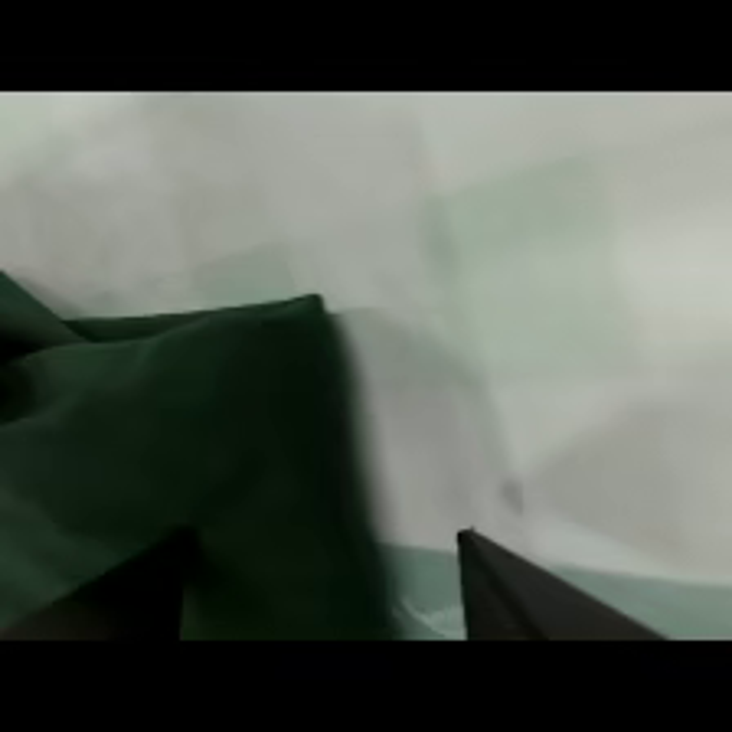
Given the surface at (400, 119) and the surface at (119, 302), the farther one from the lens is the surface at (119, 302).
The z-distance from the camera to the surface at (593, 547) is 6.0 in.
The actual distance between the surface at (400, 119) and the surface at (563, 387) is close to 2.5 in.
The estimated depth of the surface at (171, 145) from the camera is 7.9 in.
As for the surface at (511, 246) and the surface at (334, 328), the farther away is the surface at (334, 328).
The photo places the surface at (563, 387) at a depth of 5.7 in.
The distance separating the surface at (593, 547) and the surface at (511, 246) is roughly 2.5 in.
